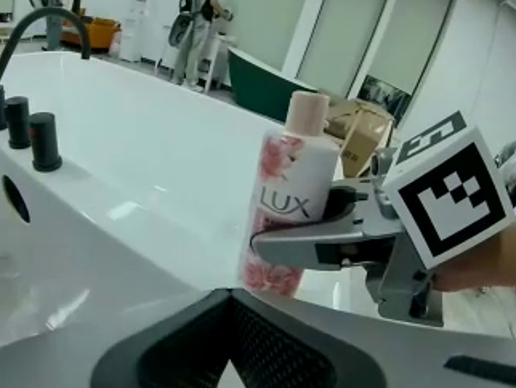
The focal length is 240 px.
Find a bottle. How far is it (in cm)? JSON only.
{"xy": [298, 159], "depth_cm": 17.3}
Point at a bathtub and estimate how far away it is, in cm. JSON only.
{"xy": [141, 217], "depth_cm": 30.8}
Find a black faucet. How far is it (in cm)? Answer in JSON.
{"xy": [42, 12], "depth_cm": 41.7}
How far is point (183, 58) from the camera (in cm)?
309.7
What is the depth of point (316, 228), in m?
0.18
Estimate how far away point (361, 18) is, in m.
2.76
